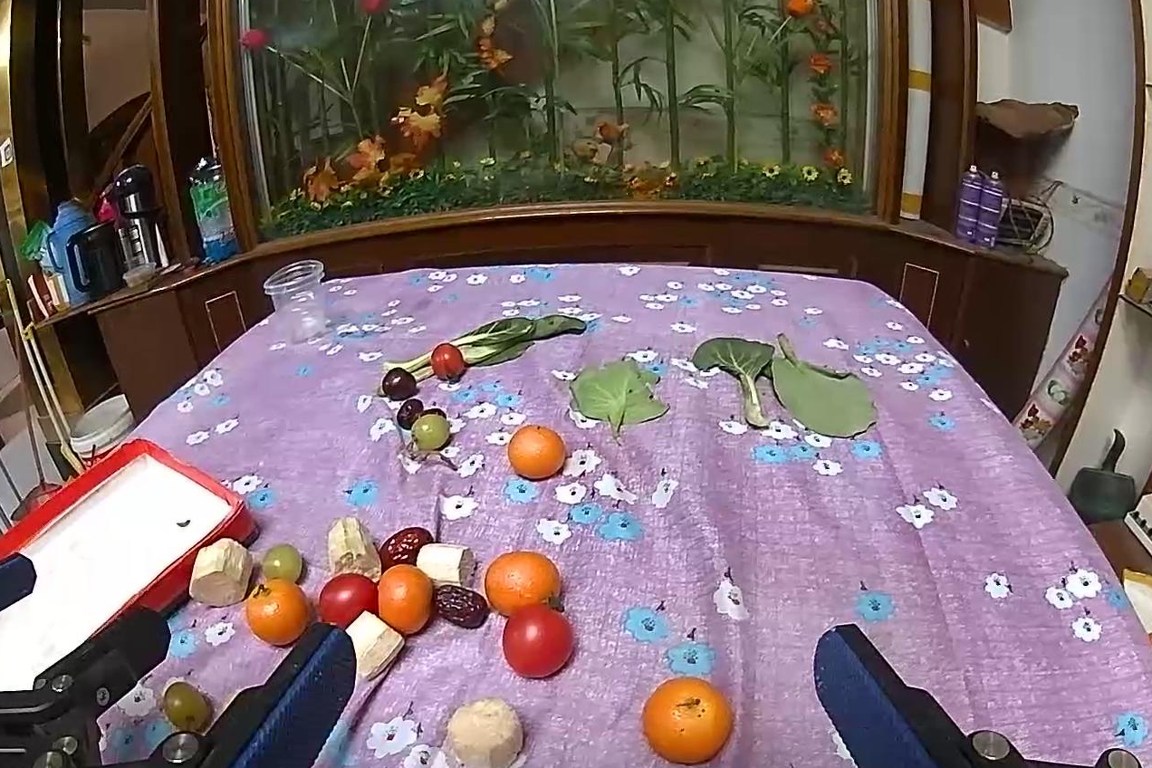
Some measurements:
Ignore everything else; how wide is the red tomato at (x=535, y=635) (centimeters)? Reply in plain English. Side to side, the width of the red tomato at (x=535, y=635) is about 3.1 cm.
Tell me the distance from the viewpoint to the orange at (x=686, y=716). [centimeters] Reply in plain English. The orange at (x=686, y=716) has a depth from the camera of 19.5 cm.
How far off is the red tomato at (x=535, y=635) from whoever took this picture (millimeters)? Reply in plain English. The range from the camera to the red tomato at (x=535, y=635) is 232 mm.
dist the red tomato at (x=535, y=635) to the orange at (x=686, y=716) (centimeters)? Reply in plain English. The distance separating the red tomato at (x=535, y=635) and the orange at (x=686, y=716) is roughly 7.4 cm.
